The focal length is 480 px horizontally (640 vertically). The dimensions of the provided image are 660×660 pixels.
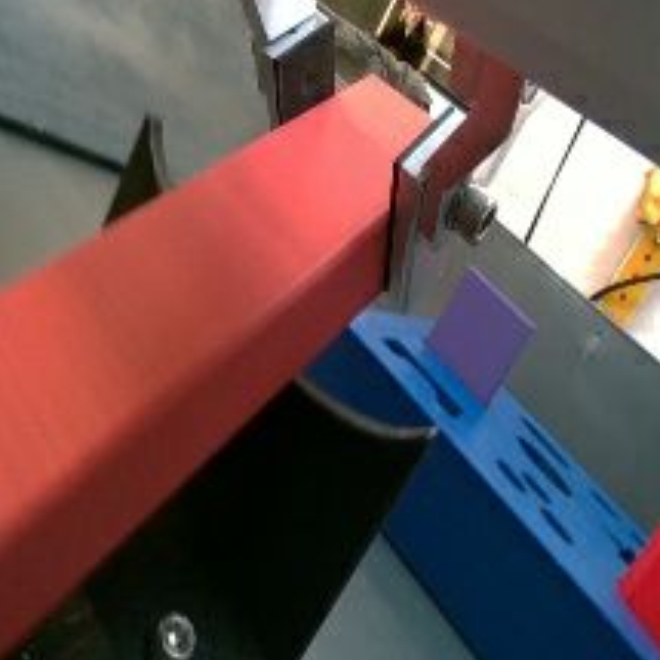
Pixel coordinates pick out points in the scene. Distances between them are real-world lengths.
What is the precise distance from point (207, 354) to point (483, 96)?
6.8 cm

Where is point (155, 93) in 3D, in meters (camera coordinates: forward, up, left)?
(0.372, 0.140, 0.138)

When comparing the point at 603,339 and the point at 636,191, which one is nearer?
the point at 603,339

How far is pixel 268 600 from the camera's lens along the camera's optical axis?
0.13m

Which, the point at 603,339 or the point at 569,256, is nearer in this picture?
the point at 603,339

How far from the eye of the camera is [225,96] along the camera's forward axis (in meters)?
0.46

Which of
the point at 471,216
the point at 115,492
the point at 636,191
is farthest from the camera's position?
the point at 636,191

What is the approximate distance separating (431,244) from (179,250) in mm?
60

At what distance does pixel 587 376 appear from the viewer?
49.1 centimetres

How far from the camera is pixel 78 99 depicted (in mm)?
309

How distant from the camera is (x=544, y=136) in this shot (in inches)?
24.59

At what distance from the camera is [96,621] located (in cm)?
11.2

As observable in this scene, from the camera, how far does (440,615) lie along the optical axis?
219 mm

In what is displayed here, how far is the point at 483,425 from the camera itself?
283 mm

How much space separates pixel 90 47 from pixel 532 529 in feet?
1.14

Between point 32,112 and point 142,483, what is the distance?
0.871ft

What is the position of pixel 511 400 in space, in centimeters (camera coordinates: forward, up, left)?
(40.3, -4.5, -15.3)

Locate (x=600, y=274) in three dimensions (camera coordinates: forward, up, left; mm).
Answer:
(581, 51, -331)

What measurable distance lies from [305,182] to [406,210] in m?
0.03

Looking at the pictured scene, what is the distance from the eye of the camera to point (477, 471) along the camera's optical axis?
0.21 meters

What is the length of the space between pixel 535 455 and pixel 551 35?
306 millimetres

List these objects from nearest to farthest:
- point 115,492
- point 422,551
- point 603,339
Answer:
point 115,492 < point 422,551 < point 603,339

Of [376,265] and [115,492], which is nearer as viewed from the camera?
[115,492]
